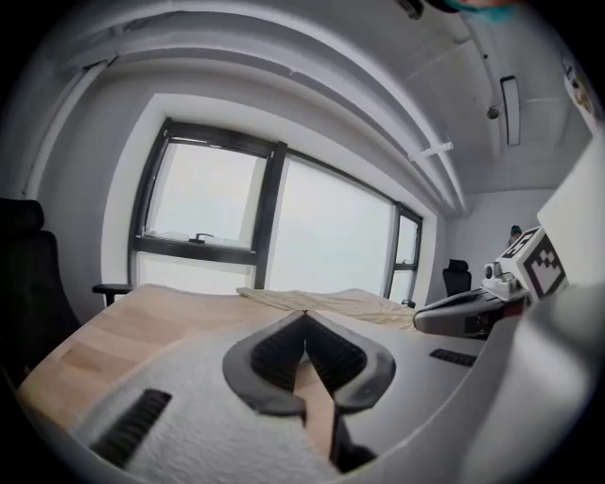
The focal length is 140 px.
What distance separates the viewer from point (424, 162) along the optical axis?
3.541 ft

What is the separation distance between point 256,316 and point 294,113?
45.65 inches

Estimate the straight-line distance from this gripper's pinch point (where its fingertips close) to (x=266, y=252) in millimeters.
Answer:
914

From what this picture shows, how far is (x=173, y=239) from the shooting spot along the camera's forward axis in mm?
776

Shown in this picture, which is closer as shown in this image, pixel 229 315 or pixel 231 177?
pixel 229 315

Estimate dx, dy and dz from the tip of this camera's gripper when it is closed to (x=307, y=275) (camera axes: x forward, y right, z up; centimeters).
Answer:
(114.8, 4.2, -26.1)

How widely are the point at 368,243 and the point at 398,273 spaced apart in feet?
3.10

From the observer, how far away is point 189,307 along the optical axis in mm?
429

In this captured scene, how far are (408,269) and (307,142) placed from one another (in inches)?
94.72

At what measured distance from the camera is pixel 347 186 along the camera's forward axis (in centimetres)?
142.0

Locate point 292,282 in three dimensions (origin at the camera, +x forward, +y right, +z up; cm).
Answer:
(119.6, -8.2, -35.7)

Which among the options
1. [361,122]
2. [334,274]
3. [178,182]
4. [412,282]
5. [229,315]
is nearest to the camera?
[229,315]

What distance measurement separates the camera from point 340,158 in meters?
1.10

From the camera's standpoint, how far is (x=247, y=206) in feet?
3.30

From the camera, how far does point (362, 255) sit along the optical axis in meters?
1.56

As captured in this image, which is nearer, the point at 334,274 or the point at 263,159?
the point at 263,159

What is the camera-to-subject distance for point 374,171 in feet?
3.85

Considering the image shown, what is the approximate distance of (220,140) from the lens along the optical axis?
2.713ft

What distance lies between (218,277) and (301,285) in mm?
679

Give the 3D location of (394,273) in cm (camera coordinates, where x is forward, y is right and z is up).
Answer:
(188.6, 138.0, -49.4)

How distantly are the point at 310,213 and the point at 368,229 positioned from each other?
2.590 ft

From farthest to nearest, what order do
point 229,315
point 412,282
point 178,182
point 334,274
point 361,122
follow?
point 412,282, point 334,274, point 361,122, point 178,182, point 229,315

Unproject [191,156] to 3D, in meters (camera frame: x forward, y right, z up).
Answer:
(0.801, -0.810, 0.619)

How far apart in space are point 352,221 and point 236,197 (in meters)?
1.13

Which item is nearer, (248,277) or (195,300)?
(195,300)

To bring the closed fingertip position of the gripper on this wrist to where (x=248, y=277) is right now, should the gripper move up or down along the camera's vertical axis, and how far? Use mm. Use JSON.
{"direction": "down", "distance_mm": 221}

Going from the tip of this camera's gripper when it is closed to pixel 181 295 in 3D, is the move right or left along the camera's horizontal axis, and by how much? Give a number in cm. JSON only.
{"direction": "left", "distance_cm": 54.2}
